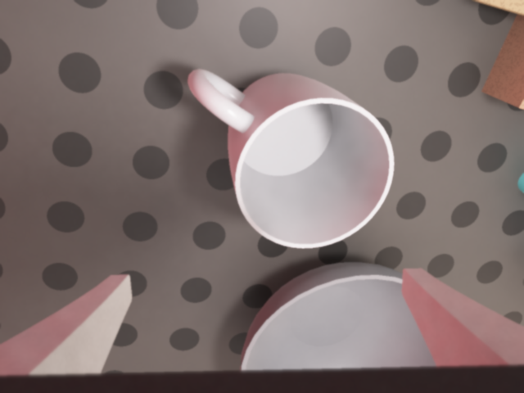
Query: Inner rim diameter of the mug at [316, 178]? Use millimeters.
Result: about 75 mm
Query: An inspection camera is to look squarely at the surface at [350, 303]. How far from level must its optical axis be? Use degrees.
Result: about 90 degrees
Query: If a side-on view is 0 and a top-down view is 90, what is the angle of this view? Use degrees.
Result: about 62 degrees
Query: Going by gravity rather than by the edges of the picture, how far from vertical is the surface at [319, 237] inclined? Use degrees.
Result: about 0 degrees
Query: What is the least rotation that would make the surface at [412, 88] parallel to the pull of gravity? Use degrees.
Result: about 90 degrees
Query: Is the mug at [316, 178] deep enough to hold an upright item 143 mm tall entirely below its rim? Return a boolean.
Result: false
